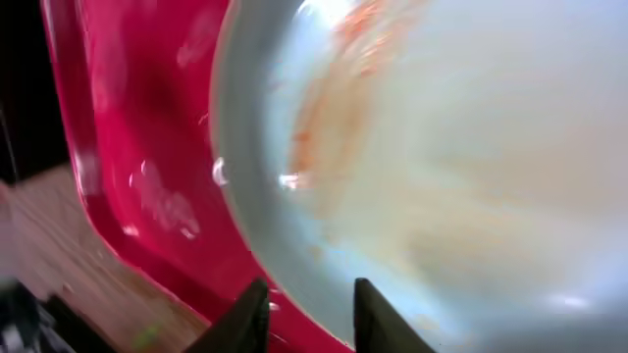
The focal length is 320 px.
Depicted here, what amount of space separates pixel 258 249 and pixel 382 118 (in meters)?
0.106

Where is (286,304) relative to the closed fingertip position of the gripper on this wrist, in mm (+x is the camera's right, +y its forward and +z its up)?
(-14, 87, -39)

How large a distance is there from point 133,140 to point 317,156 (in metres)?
0.138

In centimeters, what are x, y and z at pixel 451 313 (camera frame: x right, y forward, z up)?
(6.1, 13.8, -6.0)

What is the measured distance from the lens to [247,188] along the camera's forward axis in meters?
0.176

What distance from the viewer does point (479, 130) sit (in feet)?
0.366

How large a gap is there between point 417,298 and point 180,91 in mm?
164

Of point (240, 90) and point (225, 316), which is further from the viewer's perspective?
point (240, 90)

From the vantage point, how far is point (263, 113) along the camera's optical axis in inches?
6.12

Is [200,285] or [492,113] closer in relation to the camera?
[492,113]

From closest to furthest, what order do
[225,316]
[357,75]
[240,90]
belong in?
[225,316], [357,75], [240,90]

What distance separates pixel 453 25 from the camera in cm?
10.6

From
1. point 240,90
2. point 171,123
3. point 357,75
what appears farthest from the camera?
point 171,123

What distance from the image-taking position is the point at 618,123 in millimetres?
93

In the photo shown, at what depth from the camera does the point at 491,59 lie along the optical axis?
0.338 feet

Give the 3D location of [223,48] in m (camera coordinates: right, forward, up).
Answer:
(-0.042, 0.153, 0.061)

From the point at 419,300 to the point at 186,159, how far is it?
0.489 feet

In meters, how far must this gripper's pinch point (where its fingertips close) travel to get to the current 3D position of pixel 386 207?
0.061

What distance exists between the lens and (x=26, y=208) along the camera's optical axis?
1.124 feet

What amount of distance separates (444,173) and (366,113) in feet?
0.129

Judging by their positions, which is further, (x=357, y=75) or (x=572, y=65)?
(x=357, y=75)

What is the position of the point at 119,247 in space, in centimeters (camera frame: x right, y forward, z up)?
(-14.9, 24.6, -5.6)

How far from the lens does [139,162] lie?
0.217m

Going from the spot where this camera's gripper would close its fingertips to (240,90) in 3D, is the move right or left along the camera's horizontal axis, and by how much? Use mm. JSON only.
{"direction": "left", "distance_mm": 34}

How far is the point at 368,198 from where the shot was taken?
14.6 centimetres

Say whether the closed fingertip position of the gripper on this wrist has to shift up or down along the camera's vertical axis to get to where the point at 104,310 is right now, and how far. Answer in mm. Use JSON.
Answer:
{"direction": "down", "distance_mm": 106}

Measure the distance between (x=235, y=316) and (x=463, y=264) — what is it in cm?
10.0
